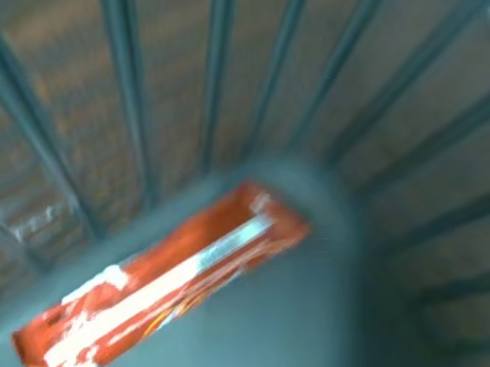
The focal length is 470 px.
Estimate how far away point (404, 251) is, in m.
0.268
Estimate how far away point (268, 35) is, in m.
0.181
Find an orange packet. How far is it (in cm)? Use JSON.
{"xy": [142, 293], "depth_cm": 26.4}
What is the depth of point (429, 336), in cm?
28.2
